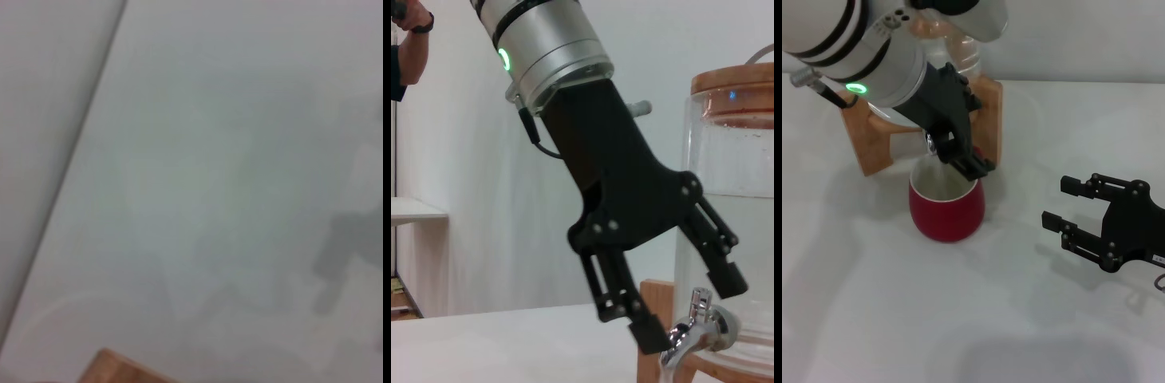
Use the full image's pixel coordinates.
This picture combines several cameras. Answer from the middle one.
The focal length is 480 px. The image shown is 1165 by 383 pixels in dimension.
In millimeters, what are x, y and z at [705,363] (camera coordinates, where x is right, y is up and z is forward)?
(92, -128, 363)

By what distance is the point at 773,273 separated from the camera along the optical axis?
33.9cm

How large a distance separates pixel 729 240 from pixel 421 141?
1.883 meters

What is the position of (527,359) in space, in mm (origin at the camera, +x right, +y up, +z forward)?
(-70, -216, 624)

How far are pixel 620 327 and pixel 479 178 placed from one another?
0.787 metres

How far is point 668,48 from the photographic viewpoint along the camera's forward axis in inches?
28.89

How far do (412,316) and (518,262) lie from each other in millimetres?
1234

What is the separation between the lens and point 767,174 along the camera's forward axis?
33.4 cm

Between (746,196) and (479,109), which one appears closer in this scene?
(746,196)

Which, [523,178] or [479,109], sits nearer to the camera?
[523,178]

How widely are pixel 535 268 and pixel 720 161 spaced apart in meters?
0.811

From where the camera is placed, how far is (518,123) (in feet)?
3.838

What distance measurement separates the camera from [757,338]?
34.4 centimetres

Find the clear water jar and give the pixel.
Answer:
[767, 223]

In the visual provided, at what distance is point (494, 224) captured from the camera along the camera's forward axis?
133.0 cm

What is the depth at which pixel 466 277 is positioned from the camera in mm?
1556

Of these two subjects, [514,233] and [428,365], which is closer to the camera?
[428,365]

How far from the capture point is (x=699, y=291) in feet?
1.152
